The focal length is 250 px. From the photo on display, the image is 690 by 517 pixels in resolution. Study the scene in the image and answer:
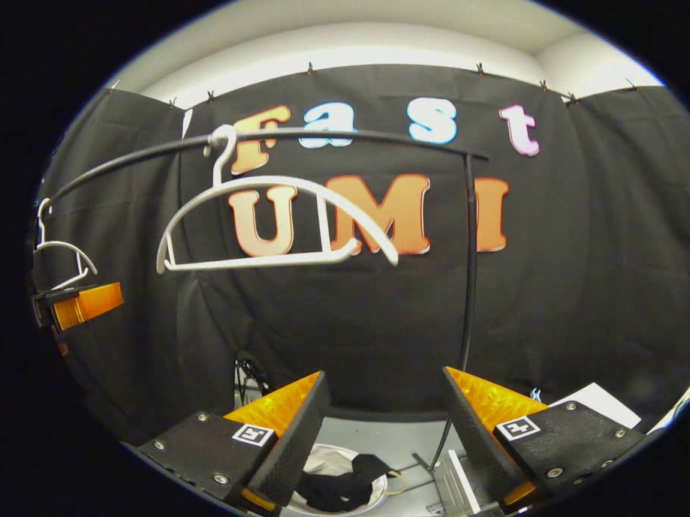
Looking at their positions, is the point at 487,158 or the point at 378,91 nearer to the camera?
the point at 487,158

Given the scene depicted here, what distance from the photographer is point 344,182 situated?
814 millimetres

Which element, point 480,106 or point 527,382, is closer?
point 480,106

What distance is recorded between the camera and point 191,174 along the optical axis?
92.7 centimetres

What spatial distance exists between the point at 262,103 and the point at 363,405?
1.789m

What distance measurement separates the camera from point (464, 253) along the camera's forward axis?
781 mm

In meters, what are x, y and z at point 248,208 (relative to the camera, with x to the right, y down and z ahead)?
(-0.399, -0.228, 0.909)

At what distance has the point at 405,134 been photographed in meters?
0.765

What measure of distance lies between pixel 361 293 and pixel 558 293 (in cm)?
87.5

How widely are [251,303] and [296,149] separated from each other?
0.776 metres

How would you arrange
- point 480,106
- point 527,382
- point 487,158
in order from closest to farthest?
point 487,158 < point 480,106 < point 527,382

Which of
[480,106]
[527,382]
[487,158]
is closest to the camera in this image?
[487,158]

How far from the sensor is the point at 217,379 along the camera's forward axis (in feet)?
3.225

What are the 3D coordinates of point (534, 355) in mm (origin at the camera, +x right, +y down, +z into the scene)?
(891, 534, 785)

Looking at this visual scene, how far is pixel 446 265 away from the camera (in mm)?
804

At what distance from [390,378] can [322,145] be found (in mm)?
1179

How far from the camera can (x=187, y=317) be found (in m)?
0.919

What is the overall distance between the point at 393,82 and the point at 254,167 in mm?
710

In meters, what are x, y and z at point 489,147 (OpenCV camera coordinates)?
(0.535, -0.497, 0.704)

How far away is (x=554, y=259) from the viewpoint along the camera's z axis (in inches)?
27.94

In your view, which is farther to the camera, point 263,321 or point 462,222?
point 263,321

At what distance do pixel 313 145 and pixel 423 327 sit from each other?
3.038ft

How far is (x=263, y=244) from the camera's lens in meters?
0.926
